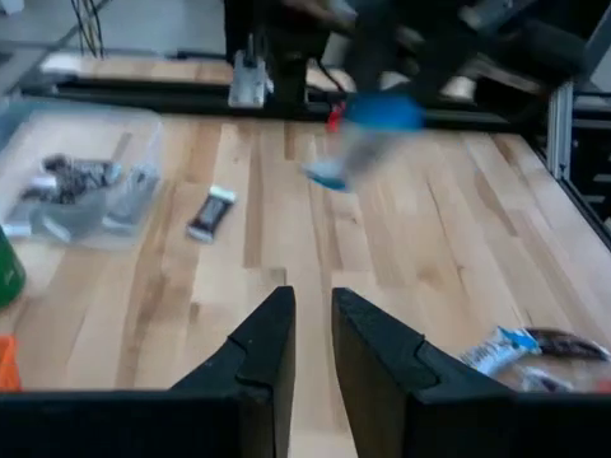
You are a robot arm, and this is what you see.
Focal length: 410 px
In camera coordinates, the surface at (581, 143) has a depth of 26 inches.
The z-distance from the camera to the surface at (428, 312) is 15 inches.
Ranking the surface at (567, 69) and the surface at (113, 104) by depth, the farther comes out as the surface at (113, 104).
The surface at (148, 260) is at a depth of 16 inches.
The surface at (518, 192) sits 21 inches from the camera.
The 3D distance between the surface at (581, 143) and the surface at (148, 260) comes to 25 inches.
